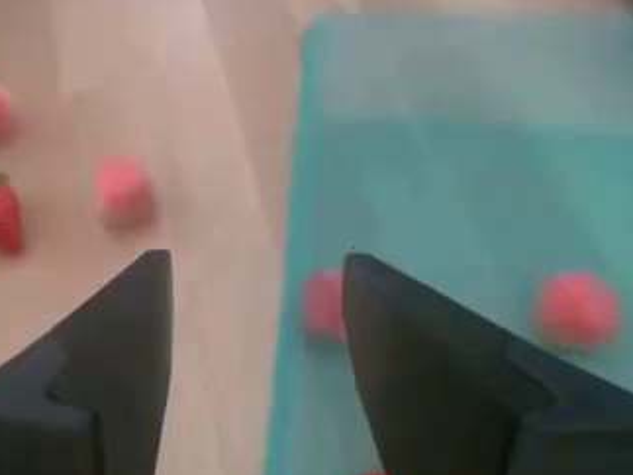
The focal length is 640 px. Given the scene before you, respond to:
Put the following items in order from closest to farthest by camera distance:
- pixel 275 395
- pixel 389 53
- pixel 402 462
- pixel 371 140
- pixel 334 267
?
pixel 402 462
pixel 275 395
pixel 334 267
pixel 371 140
pixel 389 53

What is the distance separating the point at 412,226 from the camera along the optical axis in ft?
1.057

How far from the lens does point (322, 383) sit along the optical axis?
28.1 centimetres

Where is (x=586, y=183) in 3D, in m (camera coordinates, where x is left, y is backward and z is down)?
(-0.130, -0.340, -0.027)

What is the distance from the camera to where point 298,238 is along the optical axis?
1.034ft

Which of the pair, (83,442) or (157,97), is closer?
(83,442)

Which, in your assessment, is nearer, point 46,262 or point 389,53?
point 46,262

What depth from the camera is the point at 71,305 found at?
11.42 inches

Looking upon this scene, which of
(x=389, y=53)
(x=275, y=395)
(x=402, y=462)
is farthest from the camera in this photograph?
(x=389, y=53)

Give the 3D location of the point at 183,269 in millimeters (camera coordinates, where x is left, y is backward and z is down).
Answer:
(64, -304, 16)

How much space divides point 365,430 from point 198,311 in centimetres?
8.8

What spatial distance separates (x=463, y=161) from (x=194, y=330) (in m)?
0.162

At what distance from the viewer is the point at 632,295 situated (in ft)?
1.021

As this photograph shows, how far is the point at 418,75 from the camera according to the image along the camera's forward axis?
0.368 meters

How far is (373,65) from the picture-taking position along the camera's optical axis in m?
0.374

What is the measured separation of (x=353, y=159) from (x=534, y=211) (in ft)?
0.292

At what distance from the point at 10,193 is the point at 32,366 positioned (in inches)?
10.11

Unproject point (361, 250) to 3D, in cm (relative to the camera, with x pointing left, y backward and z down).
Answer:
(-2.0, -31.4, 0.6)

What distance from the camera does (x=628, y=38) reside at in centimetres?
31.9

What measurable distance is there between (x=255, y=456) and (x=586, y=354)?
0.146 m

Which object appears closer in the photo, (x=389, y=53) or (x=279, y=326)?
(x=279, y=326)

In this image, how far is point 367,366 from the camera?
0.322 feet

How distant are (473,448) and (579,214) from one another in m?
0.282
